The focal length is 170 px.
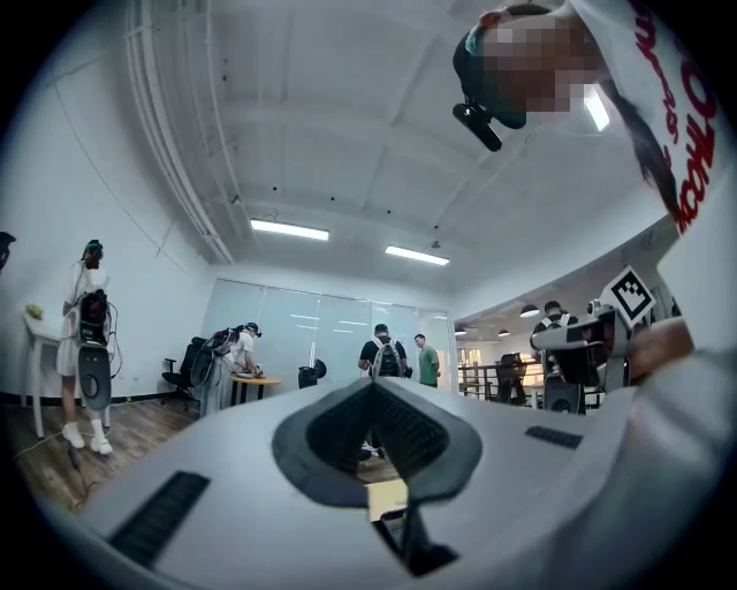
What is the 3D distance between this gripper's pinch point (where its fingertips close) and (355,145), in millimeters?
2788

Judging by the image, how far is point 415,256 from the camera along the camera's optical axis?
8.944 feet

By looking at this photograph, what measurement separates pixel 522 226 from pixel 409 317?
288.3cm

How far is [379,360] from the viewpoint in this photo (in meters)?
1.771

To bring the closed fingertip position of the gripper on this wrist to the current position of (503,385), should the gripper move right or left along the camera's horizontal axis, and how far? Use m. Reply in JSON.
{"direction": "right", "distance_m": 1.932}

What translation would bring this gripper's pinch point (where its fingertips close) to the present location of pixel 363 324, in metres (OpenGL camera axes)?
(-0.108, -0.522, -3.177)

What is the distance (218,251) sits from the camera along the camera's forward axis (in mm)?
2465

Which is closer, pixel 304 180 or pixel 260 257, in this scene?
pixel 304 180

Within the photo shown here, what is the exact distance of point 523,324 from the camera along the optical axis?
3.852m

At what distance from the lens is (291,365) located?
2.676 metres

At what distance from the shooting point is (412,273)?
4.051 m

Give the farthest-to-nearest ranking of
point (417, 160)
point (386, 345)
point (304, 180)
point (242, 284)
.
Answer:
point (242, 284) > point (304, 180) > point (417, 160) > point (386, 345)

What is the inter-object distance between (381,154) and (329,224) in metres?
1.535

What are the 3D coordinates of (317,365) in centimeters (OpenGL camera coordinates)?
(-41.4, -57.8, -131.2)

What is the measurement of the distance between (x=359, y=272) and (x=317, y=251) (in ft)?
3.307

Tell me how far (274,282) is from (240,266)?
0.823m

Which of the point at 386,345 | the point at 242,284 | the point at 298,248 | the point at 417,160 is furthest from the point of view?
the point at 298,248

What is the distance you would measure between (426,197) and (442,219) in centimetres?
60.5

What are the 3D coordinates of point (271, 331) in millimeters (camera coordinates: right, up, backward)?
(-1693, -642, -2754)

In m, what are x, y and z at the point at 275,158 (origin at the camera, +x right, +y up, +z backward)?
(-1.376, 2.023, -1.999)

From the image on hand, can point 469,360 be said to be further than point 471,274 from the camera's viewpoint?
Yes

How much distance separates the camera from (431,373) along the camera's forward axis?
266.8 cm

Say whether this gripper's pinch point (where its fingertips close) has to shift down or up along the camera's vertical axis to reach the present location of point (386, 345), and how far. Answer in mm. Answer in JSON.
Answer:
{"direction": "down", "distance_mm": 496}

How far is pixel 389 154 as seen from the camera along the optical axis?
2052mm

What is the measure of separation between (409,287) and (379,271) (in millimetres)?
781

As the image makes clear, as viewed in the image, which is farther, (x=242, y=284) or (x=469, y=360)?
(x=469, y=360)

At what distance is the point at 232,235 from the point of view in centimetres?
305.8
